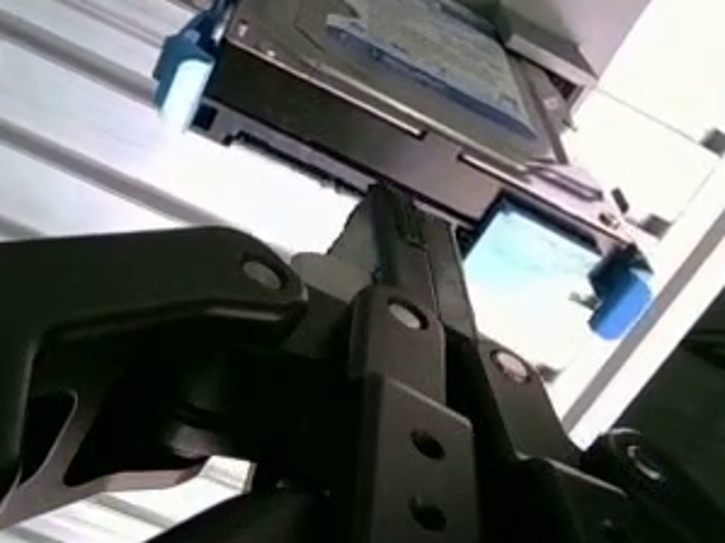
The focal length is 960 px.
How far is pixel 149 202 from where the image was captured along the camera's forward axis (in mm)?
379

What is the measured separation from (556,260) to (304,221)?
0.601 feet

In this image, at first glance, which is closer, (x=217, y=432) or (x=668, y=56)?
(x=217, y=432)

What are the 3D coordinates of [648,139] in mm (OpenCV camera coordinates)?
(107, -49, 368)

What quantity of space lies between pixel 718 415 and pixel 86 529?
1.164m

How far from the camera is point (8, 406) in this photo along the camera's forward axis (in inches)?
3.15

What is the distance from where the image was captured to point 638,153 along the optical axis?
1.216ft

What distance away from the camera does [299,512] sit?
3.54 inches

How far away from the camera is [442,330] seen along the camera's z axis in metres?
0.128

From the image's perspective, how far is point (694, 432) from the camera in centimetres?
143.5

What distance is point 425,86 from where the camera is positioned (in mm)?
228

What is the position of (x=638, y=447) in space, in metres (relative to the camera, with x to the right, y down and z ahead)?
(0.036, 0.023, 0.125)

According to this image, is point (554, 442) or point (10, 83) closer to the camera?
point (554, 442)

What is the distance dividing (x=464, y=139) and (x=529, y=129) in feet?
0.129

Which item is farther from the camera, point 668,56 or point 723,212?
point 723,212

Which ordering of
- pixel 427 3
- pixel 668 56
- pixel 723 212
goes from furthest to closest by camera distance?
pixel 723 212
pixel 668 56
pixel 427 3

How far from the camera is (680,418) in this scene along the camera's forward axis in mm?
1421

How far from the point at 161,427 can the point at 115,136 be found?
27.4 cm

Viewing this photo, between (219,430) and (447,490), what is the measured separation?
32 millimetres

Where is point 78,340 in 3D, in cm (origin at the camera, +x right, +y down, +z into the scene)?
(-2.8, 0.7, 9.4)

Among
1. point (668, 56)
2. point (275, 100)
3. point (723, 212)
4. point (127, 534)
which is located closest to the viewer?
point (275, 100)

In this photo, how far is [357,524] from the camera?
8.2 cm

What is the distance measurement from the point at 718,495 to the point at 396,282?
1.509 metres
